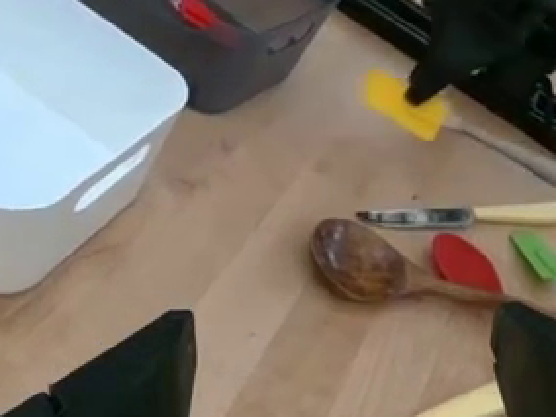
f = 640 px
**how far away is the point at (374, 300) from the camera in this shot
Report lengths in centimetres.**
About 40.8 cm.

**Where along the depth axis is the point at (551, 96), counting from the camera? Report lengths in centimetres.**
About 63.9 cm.

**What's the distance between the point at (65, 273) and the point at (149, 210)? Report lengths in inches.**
About 2.7 in.

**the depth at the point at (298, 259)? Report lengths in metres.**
About 0.408 m.

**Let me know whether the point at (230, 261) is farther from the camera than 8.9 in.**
Yes.

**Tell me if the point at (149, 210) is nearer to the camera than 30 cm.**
No.

